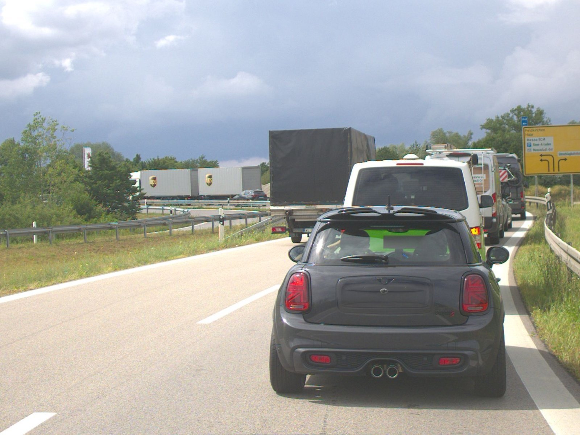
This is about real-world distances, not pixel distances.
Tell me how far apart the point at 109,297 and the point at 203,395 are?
9.26 meters

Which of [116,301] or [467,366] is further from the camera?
[116,301]

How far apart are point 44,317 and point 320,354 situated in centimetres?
771

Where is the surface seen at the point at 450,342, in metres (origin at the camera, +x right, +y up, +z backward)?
(1.11, -0.86, -8.63)

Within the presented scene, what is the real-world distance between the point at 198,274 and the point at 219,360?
1178cm

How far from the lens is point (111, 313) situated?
16.0 meters

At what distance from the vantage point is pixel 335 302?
873 cm

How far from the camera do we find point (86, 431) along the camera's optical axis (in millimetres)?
7932

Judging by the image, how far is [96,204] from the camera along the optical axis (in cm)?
7953

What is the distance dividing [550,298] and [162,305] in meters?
5.28

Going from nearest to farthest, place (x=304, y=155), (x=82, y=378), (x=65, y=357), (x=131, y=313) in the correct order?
1. (x=82, y=378)
2. (x=65, y=357)
3. (x=131, y=313)
4. (x=304, y=155)

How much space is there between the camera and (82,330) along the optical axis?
14.0 metres

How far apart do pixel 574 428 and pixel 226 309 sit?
8.42 m

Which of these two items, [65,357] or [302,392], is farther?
[65,357]

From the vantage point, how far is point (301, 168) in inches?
1347

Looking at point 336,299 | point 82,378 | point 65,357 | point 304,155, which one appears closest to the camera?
point 336,299

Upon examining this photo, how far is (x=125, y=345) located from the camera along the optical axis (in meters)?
12.5

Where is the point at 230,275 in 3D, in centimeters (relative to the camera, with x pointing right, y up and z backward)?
(-111, -106, -2299)

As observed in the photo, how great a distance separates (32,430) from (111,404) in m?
1.01

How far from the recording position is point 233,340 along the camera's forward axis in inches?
510

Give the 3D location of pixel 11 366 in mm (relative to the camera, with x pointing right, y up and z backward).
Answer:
(-2487, -1323, -11077)

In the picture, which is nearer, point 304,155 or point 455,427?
point 455,427

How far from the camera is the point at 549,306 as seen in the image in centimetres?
1578
